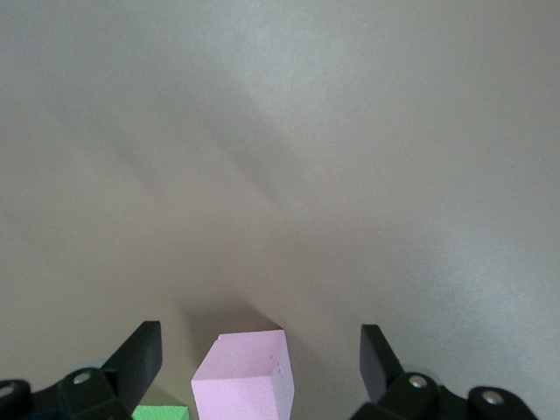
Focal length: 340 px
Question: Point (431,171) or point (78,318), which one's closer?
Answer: point (431,171)

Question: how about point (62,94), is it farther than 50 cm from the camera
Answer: Nope.

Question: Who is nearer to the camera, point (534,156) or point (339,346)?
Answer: point (534,156)

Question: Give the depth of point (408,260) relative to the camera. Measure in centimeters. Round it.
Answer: 27

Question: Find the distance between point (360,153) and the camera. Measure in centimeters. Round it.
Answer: 26

